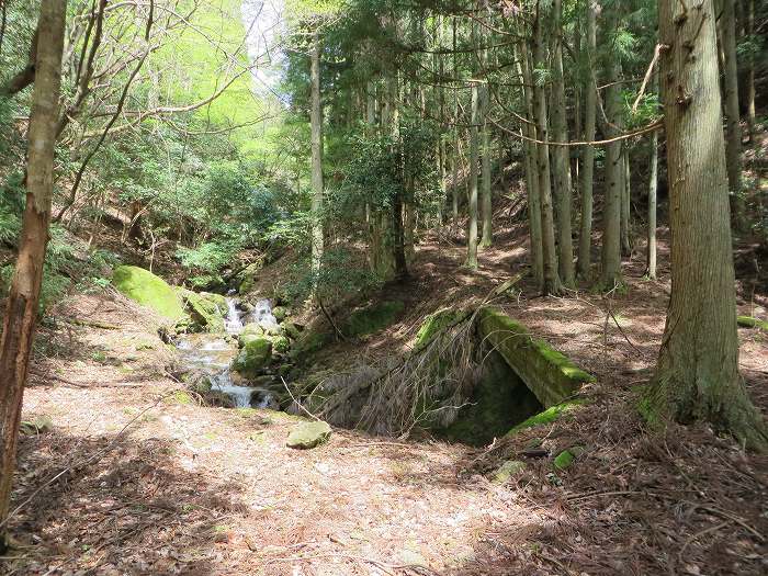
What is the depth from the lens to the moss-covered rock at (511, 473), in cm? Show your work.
Opposite edges: (498, 482), (521, 461)
Real size across the line of sight ≈ 24.0 cm
Size in the image = √((521 − 498)² + (482 − 461)²) = 31 px
Focal length ≈ 430 px
Depth = focal length × real size / size in the image = 430 × 24.0 / 31 = 332.9 cm
